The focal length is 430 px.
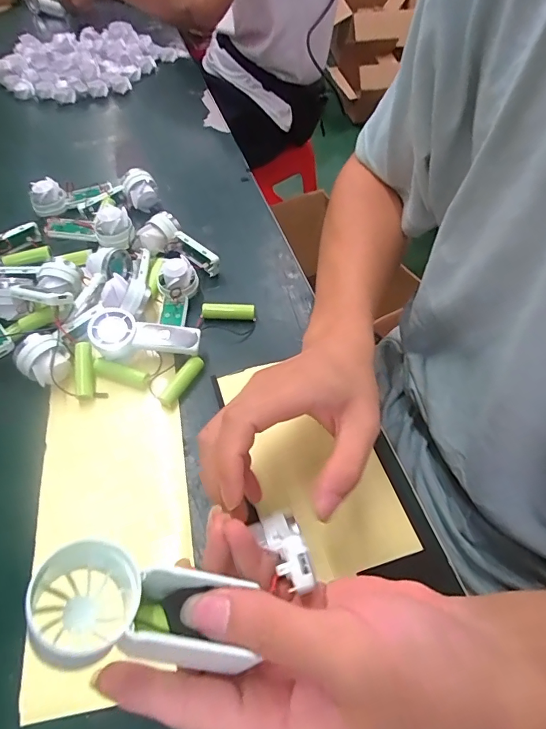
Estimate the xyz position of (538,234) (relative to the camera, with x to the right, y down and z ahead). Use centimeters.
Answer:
(14.0, -7.0, 23.7)

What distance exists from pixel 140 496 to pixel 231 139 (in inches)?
19.75

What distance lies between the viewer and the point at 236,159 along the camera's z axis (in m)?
0.570

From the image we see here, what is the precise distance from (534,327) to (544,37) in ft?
0.465

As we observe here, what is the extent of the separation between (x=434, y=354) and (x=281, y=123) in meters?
0.782

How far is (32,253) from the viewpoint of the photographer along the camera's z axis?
0.437 meters

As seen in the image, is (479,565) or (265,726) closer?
(265,726)

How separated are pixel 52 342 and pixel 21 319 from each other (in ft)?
0.145

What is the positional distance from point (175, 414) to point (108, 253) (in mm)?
174

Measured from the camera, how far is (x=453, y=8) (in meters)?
0.225

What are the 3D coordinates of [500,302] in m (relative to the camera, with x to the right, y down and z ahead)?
(0.141, -0.039, 0.278)

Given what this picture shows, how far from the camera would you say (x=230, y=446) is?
0.225 meters

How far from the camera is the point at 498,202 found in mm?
252

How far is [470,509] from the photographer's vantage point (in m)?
0.394

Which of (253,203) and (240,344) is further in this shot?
(253,203)

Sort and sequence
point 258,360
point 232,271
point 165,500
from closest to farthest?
1. point 165,500
2. point 258,360
3. point 232,271

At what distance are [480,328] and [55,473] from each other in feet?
1.075

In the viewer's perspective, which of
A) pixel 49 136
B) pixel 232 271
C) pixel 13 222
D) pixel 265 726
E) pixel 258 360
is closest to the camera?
pixel 265 726

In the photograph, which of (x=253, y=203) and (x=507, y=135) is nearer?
(x=507, y=135)

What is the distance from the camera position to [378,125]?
1.179 ft

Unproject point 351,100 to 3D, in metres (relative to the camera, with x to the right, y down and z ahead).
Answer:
(0.329, -1.125, 1.836)

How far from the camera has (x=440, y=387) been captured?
36.6 cm

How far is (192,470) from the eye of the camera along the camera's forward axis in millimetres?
336
